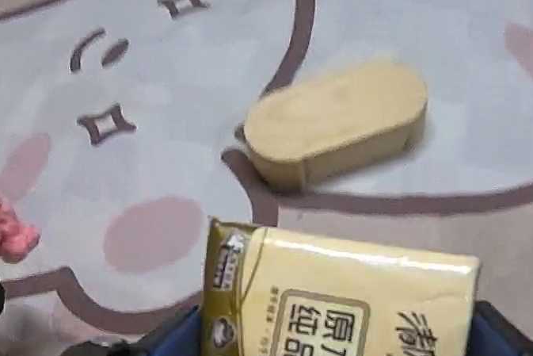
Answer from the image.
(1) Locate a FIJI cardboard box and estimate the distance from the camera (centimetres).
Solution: There isn't a FIJI cardboard box in this view.
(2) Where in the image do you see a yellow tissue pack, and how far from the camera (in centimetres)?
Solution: <340, 337>, 11.9cm
